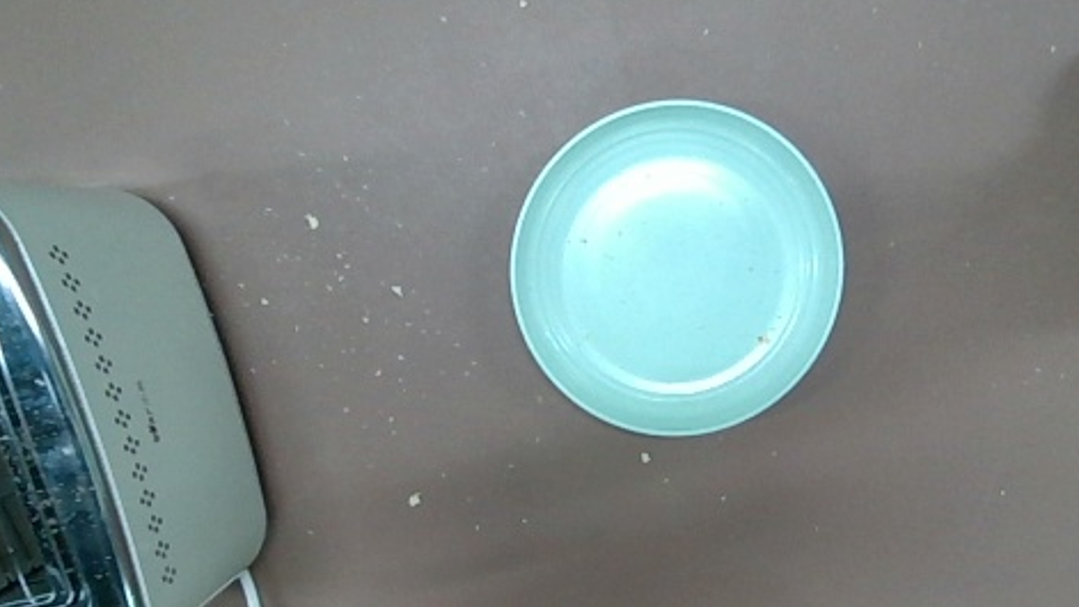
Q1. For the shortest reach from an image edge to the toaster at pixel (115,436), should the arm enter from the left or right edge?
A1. Left

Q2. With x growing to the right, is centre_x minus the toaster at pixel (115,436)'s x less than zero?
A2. No

